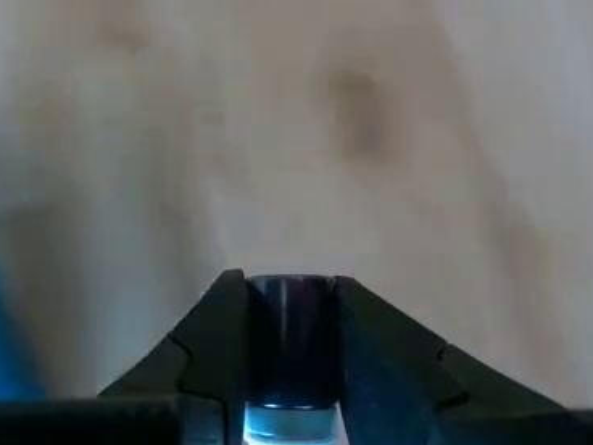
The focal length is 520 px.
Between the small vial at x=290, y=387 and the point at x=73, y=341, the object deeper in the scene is the point at x=73, y=341.
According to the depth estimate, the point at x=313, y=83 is 0.177 m from the camera.
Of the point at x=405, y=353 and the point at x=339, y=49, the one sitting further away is the point at x=339, y=49.
